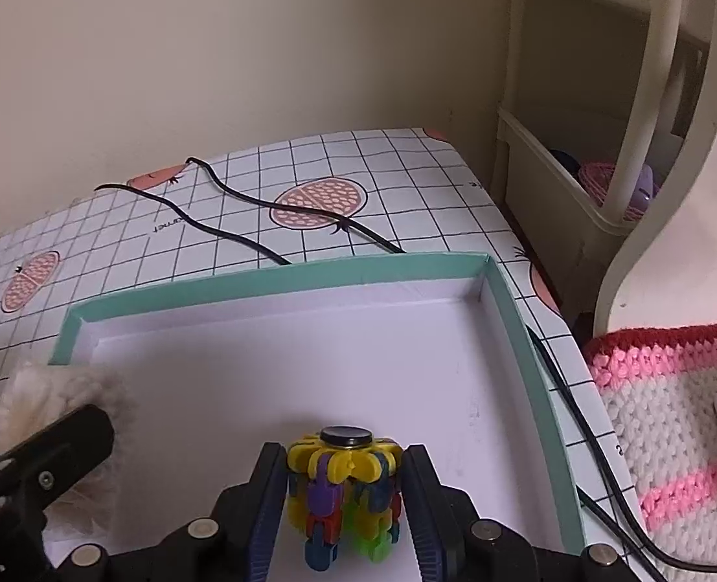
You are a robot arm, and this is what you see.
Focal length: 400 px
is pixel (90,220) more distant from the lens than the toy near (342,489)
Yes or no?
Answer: Yes
